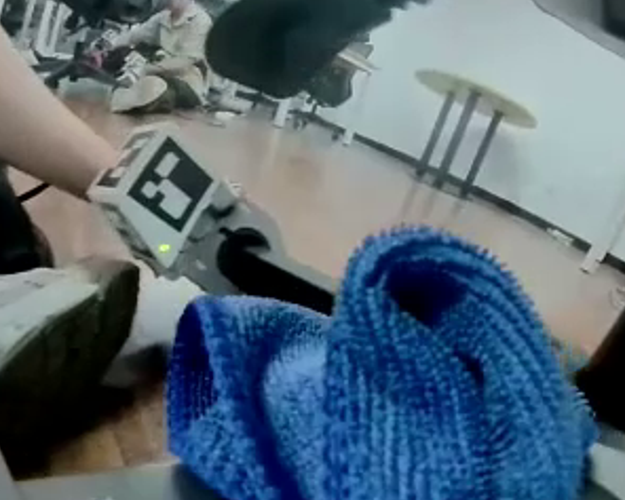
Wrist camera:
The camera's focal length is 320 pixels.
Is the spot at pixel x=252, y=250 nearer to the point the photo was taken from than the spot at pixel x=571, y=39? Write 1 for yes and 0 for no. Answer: 1
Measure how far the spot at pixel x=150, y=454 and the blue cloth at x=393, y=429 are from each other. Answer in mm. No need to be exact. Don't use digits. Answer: two hundred forty-three millimetres
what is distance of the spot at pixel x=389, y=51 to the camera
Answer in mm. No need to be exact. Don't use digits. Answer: two thousand nine hundred forty-nine millimetres
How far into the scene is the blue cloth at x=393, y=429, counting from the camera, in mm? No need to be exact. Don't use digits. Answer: fifty-three millimetres
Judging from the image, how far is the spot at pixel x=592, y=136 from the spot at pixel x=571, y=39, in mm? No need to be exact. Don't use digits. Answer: nine hundred two millimetres
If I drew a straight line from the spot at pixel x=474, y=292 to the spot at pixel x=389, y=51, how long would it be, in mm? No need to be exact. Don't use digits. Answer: three thousand six hundred eight millimetres
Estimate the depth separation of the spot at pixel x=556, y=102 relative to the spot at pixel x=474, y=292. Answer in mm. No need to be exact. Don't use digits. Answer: one thousand eight hundred sixty-seven millimetres
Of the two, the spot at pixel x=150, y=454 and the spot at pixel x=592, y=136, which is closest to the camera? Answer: the spot at pixel x=150, y=454
